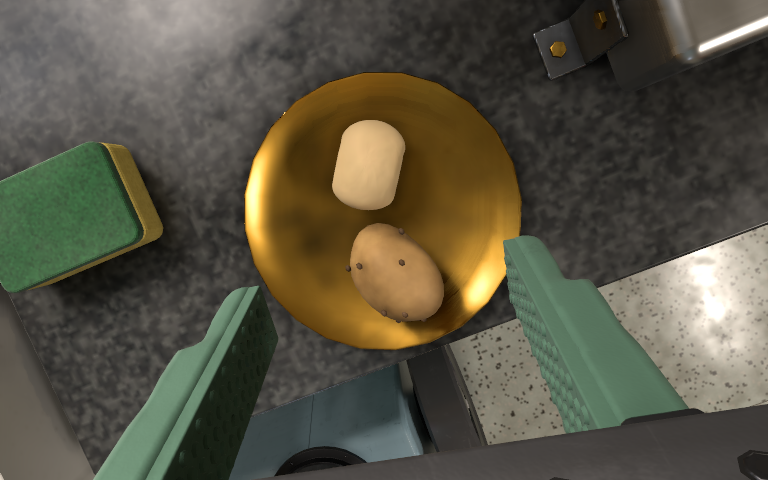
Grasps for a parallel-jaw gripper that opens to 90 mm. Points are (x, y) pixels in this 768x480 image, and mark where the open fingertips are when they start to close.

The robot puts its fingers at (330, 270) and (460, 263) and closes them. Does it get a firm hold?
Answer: Yes

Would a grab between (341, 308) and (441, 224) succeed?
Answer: Yes

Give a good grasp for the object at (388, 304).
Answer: [[354, 309], [434, 232]]

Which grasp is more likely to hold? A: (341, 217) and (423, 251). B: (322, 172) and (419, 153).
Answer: B

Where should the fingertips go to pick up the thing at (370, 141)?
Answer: [[325, 155], [418, 177]]

